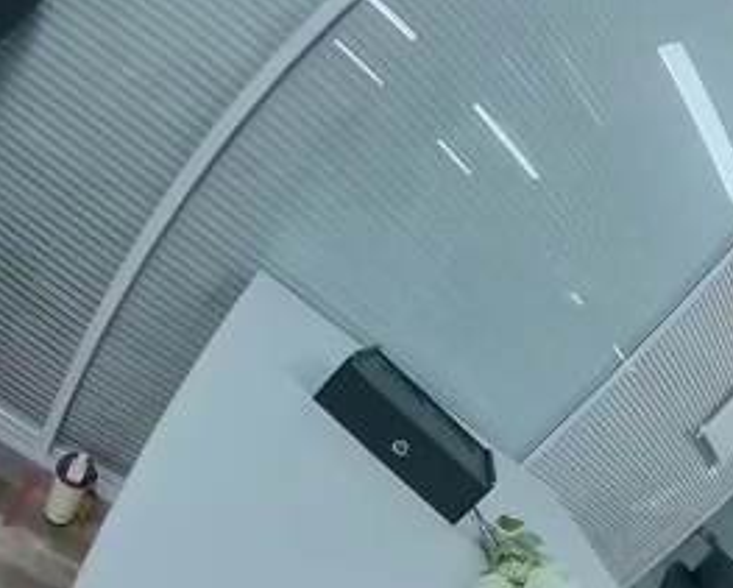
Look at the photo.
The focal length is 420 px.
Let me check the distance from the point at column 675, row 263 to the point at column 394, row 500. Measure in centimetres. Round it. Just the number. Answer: 104
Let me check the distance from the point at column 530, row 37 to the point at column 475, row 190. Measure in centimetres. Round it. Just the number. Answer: 35
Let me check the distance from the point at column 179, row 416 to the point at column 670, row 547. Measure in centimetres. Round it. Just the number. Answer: 206
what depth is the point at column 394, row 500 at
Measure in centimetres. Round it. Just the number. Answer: 42
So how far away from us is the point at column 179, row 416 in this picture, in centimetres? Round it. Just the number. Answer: 32
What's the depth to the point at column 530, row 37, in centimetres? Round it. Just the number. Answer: 82
